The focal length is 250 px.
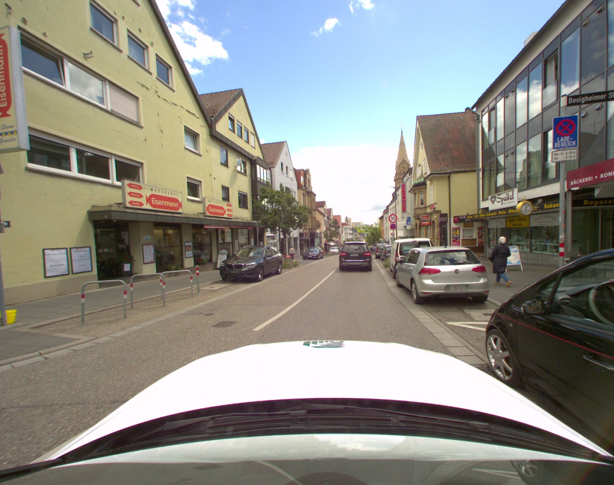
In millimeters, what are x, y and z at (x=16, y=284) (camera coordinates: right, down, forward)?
(-8119, 1183, 7516)

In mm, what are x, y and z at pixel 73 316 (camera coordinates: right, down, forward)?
(-5449, 1731, 6211)

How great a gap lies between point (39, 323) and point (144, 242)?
6435mm

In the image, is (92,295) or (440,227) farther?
(440,227)

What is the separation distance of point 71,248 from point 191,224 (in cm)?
617

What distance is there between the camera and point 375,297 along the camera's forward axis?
283 inches

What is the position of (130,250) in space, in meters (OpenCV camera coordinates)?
(-7.76, 0.36, 11.57)

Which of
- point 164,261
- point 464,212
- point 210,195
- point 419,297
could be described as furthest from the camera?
point 464,212

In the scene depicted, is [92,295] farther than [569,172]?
No

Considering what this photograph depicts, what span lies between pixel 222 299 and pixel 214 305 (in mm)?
713

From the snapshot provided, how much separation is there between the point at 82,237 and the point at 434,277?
1138 cm

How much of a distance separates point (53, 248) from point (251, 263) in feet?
20.7

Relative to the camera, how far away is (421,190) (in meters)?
24.9

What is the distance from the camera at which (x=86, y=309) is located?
671cm

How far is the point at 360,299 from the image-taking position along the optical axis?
7048 millimetres

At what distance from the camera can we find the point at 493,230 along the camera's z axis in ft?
67.4

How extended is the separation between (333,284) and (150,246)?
8.58 m

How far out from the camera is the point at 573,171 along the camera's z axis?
366 inches

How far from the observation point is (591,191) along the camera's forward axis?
10.3 meters

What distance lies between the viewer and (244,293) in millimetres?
8722

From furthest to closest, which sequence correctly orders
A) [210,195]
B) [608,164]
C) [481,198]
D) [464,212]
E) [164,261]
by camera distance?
[464,212], [481,198], [210,195], [164,261], [608,164]

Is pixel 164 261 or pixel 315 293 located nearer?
pixel 315 293

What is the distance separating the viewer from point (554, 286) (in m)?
1.96
